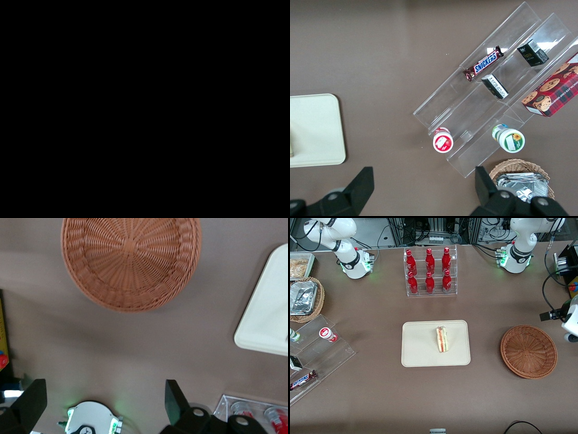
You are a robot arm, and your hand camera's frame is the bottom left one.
Q: For the TCP to reach the reddish-brown wicker basket at x=131, y=246, what translation is needed in the TCP frame?
A: right by 3.5cm, up by 16.2cm, forward by 33.1cm
